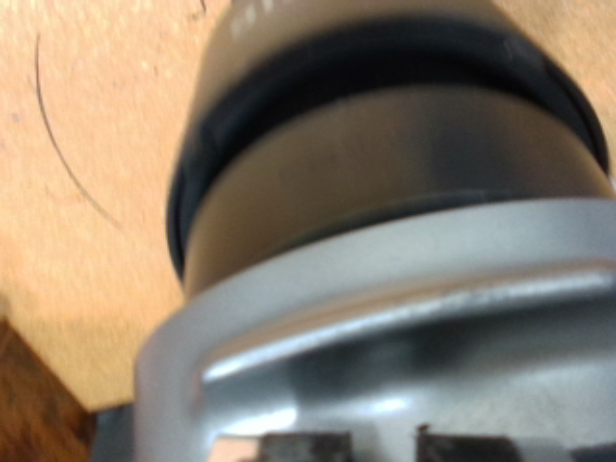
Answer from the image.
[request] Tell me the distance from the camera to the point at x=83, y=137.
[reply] 17.2 inches.
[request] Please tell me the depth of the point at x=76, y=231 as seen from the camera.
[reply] 19.1 inches.
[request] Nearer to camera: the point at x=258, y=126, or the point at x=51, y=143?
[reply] The point at x=258, y=126.
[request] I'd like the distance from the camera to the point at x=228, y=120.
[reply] 5.5 inches.
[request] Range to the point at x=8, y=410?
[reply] 19.9 inches.
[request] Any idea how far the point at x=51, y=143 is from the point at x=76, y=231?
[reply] 3.2 inches.
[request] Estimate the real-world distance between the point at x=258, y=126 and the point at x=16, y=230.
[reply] 16.2 inches.
